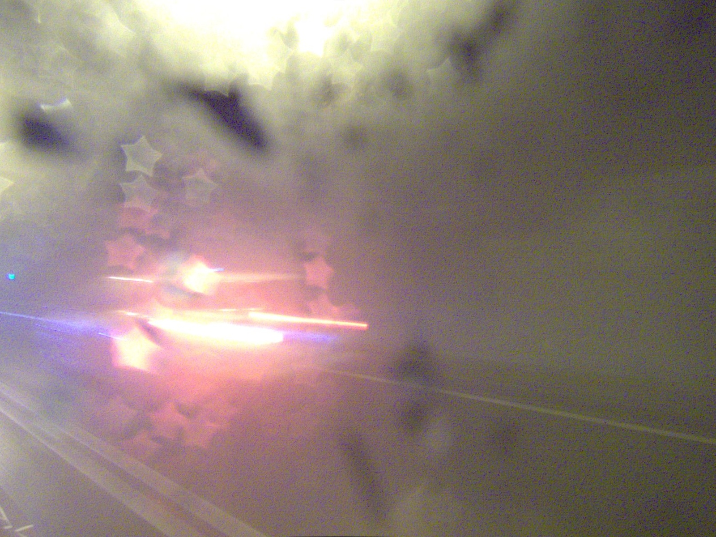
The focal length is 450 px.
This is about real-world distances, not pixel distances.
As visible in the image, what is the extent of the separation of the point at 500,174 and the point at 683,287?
2699mm

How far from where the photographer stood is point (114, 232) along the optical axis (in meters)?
20.2

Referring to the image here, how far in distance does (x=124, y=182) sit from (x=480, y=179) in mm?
11362

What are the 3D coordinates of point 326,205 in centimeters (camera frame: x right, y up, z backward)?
(-64, 124, -898)

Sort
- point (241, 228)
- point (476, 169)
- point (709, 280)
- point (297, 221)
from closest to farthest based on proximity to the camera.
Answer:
point (709, 280) < point (476, 169) < point (297, 221) < point (241, 228)

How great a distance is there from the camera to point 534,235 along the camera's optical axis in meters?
6.53

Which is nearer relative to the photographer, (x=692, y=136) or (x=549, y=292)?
(x=692, y=136)

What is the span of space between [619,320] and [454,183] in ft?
10.00

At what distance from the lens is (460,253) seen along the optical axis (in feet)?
23.8

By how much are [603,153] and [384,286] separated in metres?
3.97

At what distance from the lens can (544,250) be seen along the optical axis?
646 cm

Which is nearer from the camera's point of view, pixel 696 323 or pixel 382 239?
pixel 696 323

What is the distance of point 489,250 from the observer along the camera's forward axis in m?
6.92

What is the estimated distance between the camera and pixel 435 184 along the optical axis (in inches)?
297

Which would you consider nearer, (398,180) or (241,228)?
(398,180)

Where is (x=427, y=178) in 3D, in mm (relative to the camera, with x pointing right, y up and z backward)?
(1164, 1477, -7584)

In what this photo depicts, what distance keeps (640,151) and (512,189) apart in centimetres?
162

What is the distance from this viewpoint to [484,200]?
6981mm

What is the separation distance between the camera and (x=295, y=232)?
972 cm

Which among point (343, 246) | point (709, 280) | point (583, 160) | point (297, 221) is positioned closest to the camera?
point (709, 280)

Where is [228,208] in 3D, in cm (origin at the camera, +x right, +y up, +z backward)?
(-322, 144, -1100)

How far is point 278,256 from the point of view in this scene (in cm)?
1001

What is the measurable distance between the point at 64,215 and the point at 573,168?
24040mm
